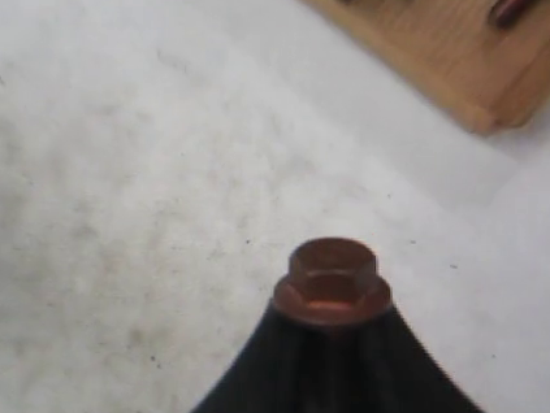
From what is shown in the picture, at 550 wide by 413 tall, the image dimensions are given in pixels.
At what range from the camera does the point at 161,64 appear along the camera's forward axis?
0.918 ft

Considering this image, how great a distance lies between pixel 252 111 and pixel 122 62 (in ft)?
0.199

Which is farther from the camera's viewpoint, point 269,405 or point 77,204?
point 77,204

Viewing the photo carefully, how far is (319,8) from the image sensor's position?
0.804 feet

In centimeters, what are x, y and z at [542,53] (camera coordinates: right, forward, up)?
(10.7, 24.6, 6.1)

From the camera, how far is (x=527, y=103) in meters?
0.228

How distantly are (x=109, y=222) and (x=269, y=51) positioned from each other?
10.2 cm

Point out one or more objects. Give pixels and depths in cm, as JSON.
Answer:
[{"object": "copper bolt", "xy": [330, 278], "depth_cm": 10.3}, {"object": "box", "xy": [499, 78], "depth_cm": 25.3}]

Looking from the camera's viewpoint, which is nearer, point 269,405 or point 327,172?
point 269,405

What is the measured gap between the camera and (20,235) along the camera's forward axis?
295 mm

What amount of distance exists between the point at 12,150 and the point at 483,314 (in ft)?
0.704

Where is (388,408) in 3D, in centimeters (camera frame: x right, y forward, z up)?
(1.4, 8.2, -2.5)

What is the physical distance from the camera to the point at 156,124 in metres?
0.282

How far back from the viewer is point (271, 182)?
0.275m

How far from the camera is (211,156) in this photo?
27.9 cm

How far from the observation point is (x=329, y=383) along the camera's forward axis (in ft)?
0.343

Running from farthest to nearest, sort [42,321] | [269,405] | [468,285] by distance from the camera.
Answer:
[42,321], [468,285], [269,405]

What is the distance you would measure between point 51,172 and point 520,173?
0.201m
